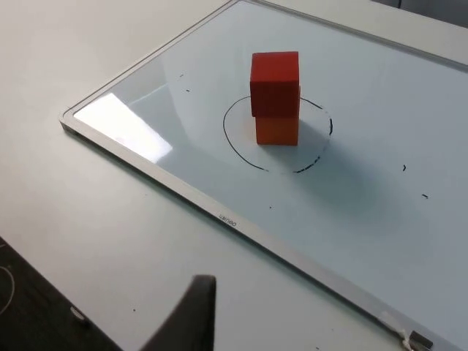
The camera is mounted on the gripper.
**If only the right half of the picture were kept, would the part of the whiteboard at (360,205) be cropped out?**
no

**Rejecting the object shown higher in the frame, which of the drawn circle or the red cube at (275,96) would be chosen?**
the drawn circle

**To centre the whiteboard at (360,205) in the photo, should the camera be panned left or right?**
right

